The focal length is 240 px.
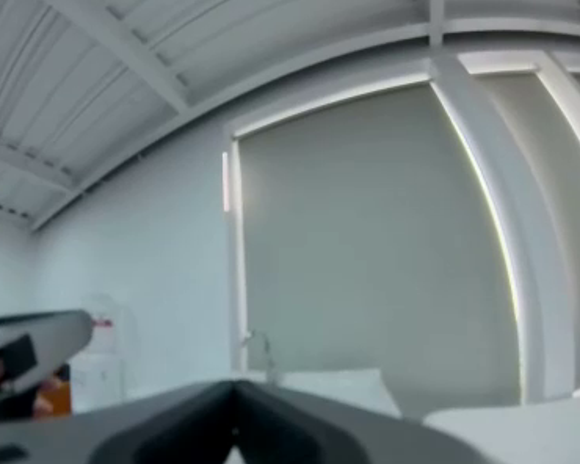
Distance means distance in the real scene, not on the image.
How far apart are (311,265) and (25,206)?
14.025 ft

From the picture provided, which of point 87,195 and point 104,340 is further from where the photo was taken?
point 87,195

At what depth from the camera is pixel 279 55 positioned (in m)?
1.553

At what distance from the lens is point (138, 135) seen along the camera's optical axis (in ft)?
5.991

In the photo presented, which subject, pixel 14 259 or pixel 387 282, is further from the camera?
pixel 14 259

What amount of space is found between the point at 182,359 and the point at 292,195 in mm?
1262

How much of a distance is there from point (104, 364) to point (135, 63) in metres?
2.117

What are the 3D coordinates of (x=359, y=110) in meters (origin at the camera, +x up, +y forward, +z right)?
(0.844, 1.619, 0.504)

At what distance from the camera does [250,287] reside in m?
1.429

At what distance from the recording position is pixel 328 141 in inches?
63.31

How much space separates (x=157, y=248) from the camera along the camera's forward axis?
5.097 ft

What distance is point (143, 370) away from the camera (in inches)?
48.94

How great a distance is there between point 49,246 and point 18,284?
3.593ft

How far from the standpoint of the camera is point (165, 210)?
164.8 cm

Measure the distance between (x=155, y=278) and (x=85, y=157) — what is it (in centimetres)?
176.7

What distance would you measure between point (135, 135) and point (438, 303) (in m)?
2.607

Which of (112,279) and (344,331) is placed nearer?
(344,331)

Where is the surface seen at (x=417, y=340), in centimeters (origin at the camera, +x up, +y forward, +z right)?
(-51.6, 108.2, 66.2)

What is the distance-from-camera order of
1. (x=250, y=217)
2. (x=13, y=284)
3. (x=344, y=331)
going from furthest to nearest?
(x=13, y=284) > (x=250, y=217) > (x=344, y=331)

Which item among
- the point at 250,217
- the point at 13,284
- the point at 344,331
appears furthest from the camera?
the point at 13,284

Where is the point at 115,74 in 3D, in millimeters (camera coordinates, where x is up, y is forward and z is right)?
(1270, 1341, -1230)

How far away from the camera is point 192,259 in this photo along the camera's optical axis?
141.8cm

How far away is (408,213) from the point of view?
4.288 ft
